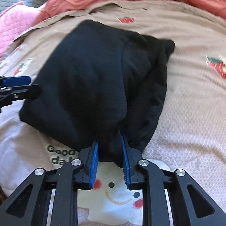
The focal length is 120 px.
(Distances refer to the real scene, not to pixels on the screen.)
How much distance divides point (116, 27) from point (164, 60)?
0.216 metres

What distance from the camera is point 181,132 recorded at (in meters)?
0.137

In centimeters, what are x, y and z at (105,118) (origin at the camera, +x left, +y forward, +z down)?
(0.6, 11.4, 0.5)

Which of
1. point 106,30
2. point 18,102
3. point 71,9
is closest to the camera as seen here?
point 106,30

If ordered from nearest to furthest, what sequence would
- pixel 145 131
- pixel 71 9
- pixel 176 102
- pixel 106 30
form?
pixel 145 131, pixel 176 102, pixel 106 30, pixel 71 9

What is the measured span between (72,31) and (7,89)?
167 millimetres

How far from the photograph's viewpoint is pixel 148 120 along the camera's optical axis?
0.135 metres

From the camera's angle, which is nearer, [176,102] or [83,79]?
[83,79]

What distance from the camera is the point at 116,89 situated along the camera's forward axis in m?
0.117

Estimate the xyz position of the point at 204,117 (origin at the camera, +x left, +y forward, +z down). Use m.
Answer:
(-0.129, 0.137, 0.007)

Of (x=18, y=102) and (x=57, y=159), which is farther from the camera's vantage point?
(x=18, y=102)

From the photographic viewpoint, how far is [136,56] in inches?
5.70

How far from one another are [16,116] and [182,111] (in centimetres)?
31.1

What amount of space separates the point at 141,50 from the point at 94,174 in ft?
0.531

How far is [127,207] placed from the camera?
10.5 cm

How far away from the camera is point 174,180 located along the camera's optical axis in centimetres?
6.2

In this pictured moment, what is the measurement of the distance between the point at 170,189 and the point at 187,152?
0.078m

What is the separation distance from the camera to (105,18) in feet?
1.036

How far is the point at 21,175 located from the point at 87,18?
1.739 feet

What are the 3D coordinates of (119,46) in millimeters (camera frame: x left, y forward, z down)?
(-9, 151, -91)

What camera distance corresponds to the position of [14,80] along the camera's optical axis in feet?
0.542

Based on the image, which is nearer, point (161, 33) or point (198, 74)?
point (198, 74)

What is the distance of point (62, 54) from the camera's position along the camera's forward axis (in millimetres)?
158
